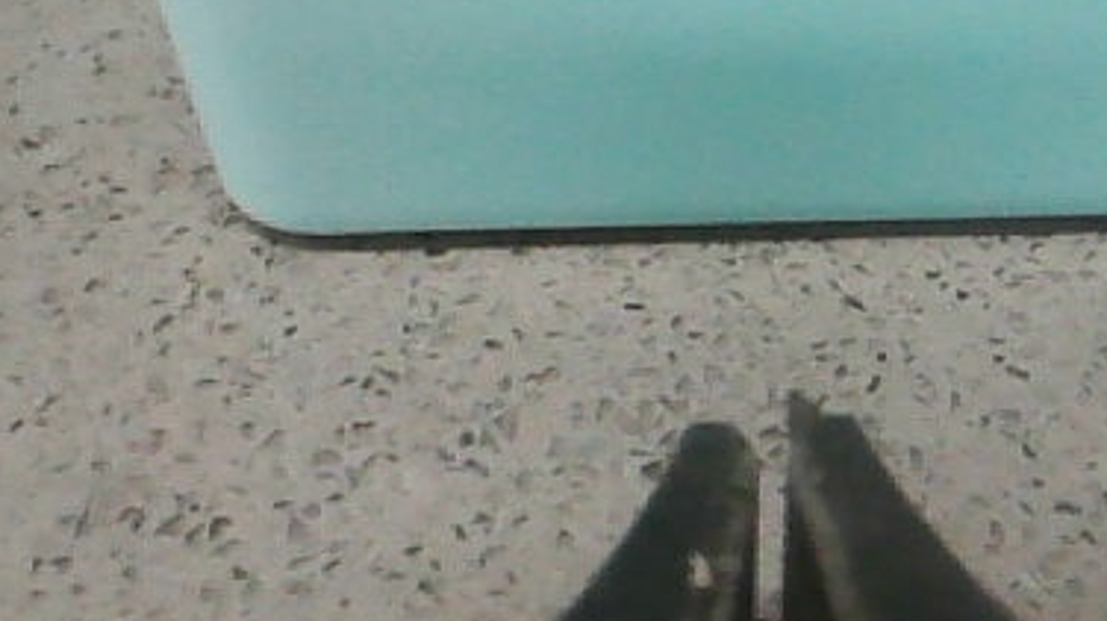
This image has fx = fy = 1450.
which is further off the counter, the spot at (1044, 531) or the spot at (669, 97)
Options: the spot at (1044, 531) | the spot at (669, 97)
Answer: the spot at (669, 97)
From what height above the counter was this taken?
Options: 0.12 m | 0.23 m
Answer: 0.12 m
